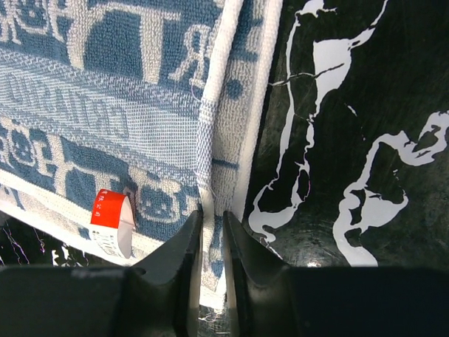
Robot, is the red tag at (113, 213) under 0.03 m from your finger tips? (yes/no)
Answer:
no
